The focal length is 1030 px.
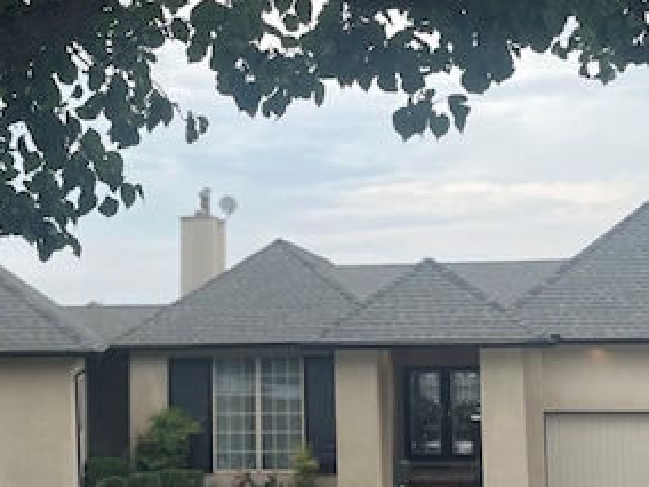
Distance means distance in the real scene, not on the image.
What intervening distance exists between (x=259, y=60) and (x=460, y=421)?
53.8 feet

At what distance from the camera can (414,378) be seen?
2158 cm

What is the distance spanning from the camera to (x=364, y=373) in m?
17.2

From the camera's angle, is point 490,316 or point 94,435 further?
point 94,435

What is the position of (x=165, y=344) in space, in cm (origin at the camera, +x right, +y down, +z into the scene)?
(-304, 193, 1955)

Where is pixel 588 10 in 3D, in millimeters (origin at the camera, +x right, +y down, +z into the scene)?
(1448, -1277, 5717)

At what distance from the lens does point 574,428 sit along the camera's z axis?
1763cm

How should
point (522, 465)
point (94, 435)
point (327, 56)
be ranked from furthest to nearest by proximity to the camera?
point (94, 435) > point (522, 465) > point (327, 56)

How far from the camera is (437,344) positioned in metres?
16.5

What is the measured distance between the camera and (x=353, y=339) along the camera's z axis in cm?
1708

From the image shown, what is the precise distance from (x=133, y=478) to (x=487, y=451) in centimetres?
623

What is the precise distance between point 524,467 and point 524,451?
0.25 metres

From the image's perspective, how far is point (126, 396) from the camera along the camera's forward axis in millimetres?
21153

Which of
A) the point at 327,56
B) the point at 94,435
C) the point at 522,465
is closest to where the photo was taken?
the point at 327,56

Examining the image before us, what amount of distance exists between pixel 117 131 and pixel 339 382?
11579 mm

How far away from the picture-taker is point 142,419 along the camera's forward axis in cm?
1978

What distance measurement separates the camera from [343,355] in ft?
56.8

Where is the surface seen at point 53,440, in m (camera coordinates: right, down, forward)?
(-4.80, 3.49, 18.03)

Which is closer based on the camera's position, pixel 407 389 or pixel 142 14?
pixel 142 14

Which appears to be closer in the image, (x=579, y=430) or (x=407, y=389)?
(x=579, y=430)

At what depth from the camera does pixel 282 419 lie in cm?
1948

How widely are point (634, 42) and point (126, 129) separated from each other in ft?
9.73

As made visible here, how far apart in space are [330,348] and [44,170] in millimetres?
11800
